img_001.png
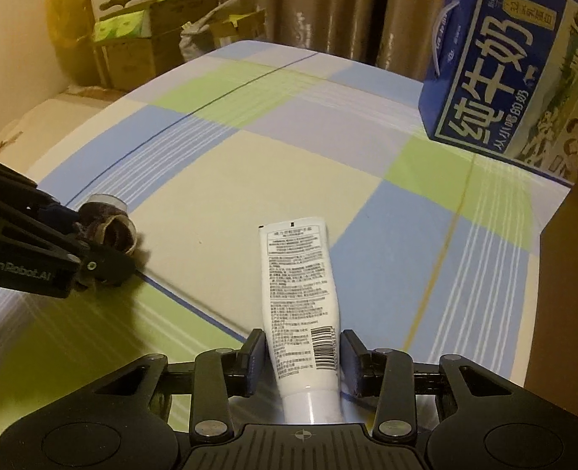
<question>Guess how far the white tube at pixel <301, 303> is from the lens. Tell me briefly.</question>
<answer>Looks like 15.2 centimetres.</answer>
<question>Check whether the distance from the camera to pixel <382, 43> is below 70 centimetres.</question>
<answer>Nope.</answer>
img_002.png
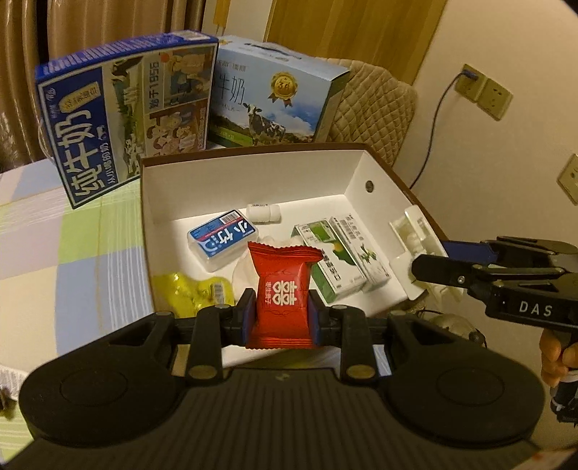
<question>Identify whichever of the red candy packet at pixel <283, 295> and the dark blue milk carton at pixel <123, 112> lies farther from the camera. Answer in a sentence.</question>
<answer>I think the dark blue milk carton.</answer>
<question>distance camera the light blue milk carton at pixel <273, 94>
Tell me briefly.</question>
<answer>Estimated at 40.4 centimetres.</answer>
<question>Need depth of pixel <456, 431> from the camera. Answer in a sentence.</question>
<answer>I'd estimate 3.4 centimetres.</answer>
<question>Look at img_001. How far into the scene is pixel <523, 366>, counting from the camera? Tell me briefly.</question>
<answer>Estimated at 14.9 centimetres.</answer>
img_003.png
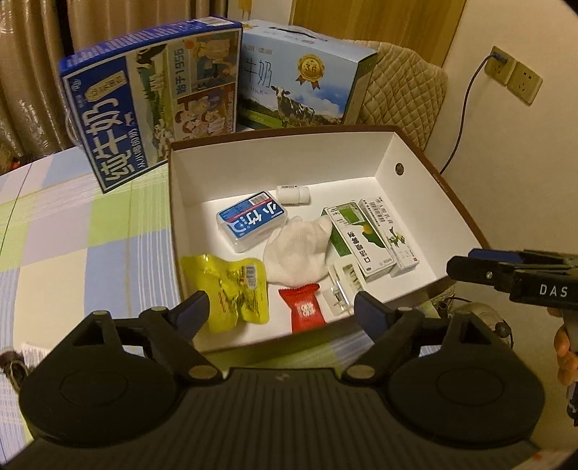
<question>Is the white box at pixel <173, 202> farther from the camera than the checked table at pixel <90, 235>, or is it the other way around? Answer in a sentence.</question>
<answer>The more distant is the checked table.</answer>
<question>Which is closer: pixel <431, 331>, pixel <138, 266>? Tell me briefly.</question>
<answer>Going with pixel <431, 331>.</answer>
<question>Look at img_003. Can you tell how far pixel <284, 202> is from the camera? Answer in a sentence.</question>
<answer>Its depth is about 39.7 centimetres.</answer>
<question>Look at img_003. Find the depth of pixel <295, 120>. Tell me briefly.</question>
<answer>Looks like 45.6 centimetres.</answer>
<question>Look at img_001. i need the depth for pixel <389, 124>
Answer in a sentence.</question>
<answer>It's about 31.8 centimetres away.</answer>
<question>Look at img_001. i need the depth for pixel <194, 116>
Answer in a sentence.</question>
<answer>The camera is 31.6 centimetres from pixel <194, 116>.</answer>
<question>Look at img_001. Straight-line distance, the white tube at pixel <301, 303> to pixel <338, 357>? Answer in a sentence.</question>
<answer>It's about 3.3 centimetres.</answer>
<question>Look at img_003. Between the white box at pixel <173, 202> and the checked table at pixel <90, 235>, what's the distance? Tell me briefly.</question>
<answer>About 20.3 centimetres, straight-line.</answer>
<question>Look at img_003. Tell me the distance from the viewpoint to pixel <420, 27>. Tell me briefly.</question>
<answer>About 48.5 centimetres from the camera.</answer>
